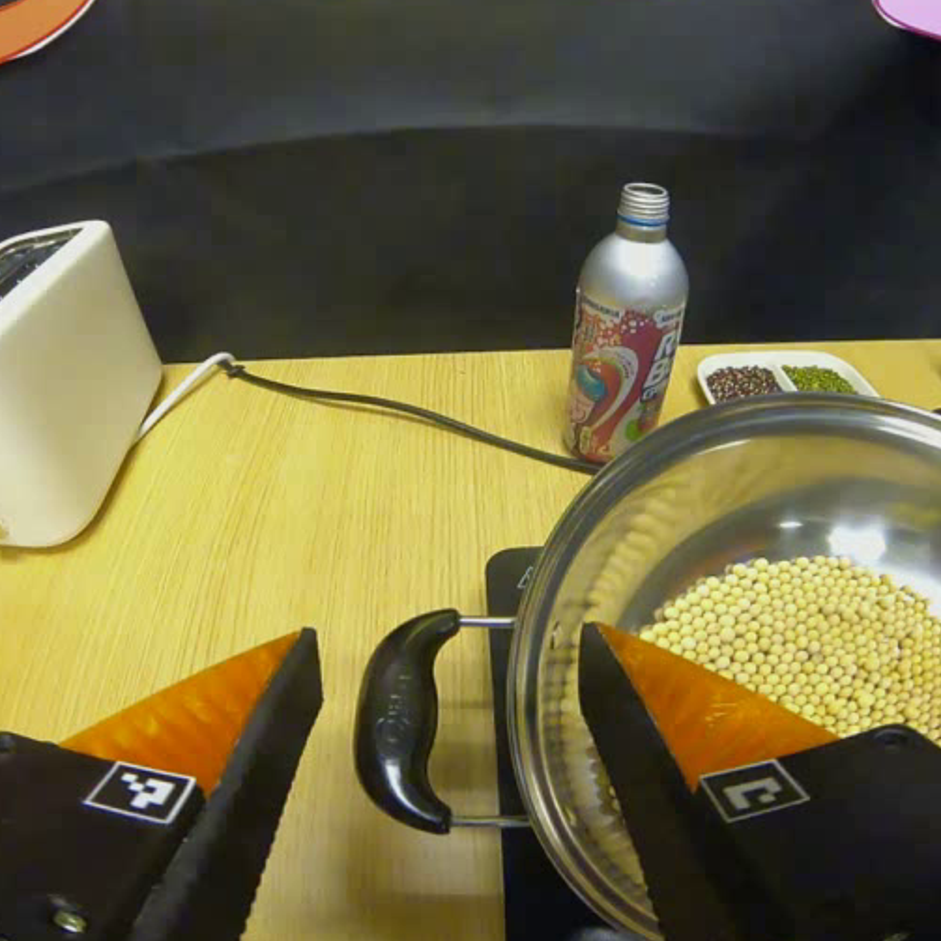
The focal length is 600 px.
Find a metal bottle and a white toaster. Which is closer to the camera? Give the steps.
Metal bottle: at (627, 324), depth ≈ 30.4 cm
White toaster: at (17, 380), depth ≈ 26.3 cm
Compare the depths: 26.3 < 30.4
Answer: white toaster
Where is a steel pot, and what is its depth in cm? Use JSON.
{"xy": [859, 492], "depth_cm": 22.2}
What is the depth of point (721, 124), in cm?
49.3
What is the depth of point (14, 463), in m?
0.262
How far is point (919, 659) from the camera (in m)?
0.172
